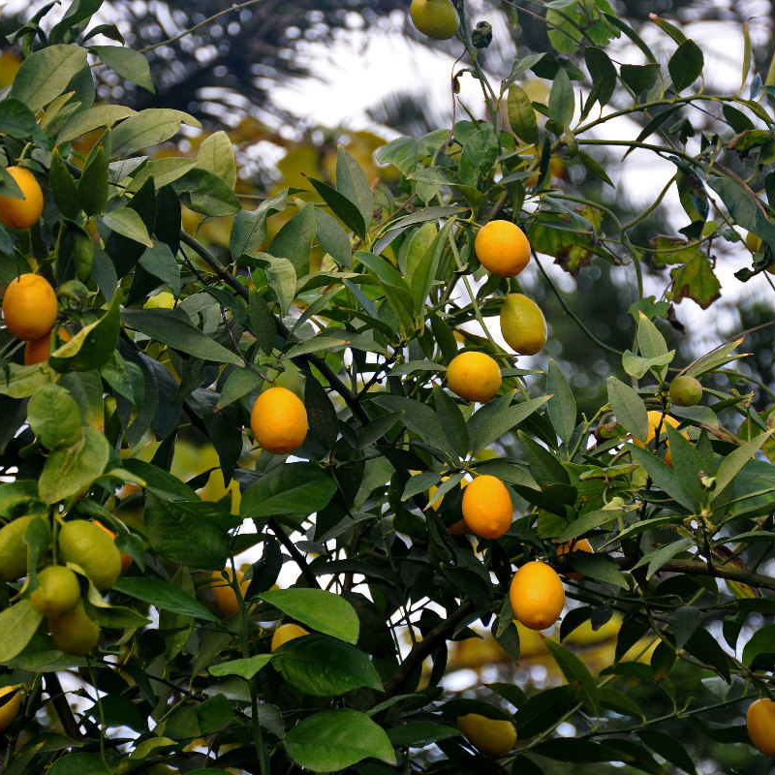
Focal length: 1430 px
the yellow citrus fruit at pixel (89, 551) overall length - 3.7 cm.
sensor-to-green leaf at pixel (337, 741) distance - 81.6 cm.
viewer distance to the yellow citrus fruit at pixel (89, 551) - 69.4 cm.
